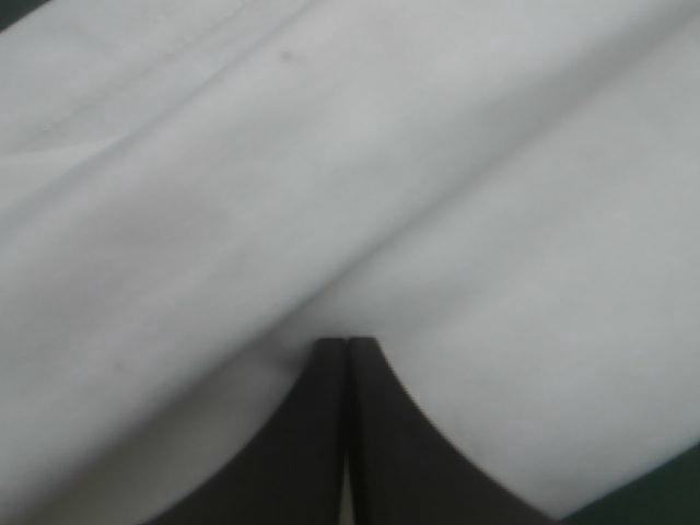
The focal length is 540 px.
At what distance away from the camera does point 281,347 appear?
0.397 ft

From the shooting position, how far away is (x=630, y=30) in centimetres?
12.2

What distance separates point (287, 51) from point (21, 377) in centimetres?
8.3

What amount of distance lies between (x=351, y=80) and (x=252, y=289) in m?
0.048

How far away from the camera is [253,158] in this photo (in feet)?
0.364

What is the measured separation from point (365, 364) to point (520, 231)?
0.051 meters

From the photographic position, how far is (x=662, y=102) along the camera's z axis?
129 millimetres

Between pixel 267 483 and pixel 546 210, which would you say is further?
pixel 546 210

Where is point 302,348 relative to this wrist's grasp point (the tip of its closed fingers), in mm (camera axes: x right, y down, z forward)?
(-11, -6, 2)

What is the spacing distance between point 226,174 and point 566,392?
0.092 meters

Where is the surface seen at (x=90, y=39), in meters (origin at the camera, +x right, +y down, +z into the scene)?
(-0.055, -0.042, 0.117)

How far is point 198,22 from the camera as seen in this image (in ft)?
0.388

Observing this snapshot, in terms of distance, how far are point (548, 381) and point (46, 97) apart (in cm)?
12.9

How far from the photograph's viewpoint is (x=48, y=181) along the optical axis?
0.113 meters

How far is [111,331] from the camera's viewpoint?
0.109m

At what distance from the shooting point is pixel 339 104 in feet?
0.370

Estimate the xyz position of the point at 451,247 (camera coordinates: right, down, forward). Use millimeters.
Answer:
(24, 3, 123)

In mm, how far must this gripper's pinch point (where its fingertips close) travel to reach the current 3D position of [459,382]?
26

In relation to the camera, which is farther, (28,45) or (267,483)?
(28,45)

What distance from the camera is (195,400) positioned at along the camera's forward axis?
120mm

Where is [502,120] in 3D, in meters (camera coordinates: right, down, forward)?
(0.034, -0.025, 0.119)

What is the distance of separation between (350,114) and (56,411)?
0.084 meters

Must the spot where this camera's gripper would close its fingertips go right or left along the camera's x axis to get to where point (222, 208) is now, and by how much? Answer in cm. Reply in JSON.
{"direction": "left", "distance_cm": 2.7}

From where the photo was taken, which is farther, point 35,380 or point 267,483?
point 35,380
